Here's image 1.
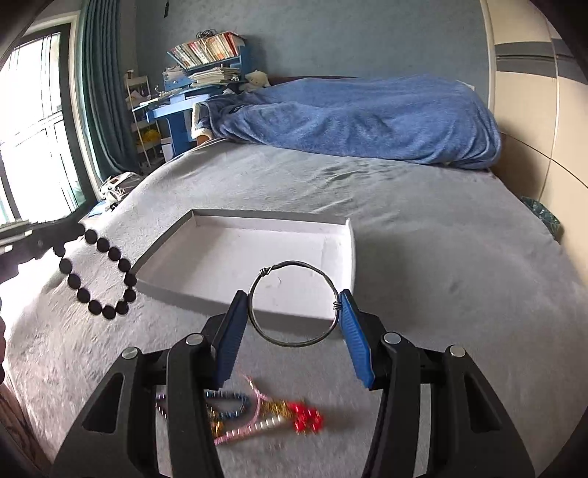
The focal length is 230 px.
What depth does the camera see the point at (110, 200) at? 48.3 in
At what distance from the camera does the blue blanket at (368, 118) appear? 30.2 in
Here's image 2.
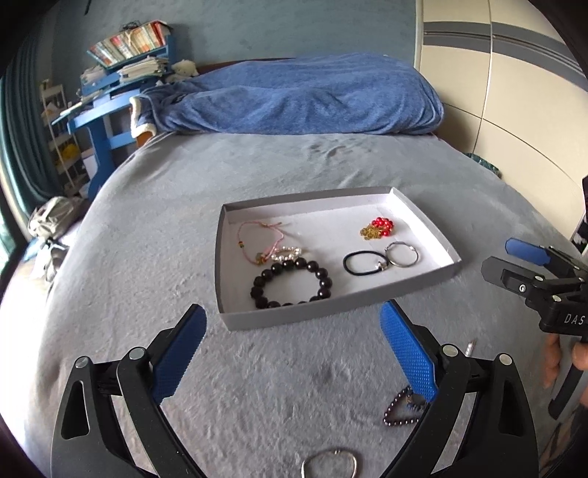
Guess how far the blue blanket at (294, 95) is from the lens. 30.0 in
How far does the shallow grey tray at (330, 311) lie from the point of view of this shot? 8.6 in
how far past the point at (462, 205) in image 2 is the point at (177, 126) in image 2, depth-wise 12.7 in
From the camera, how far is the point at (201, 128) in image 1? 35.4 in
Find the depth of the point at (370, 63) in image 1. 45.2 in
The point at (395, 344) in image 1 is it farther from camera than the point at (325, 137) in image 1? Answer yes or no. no
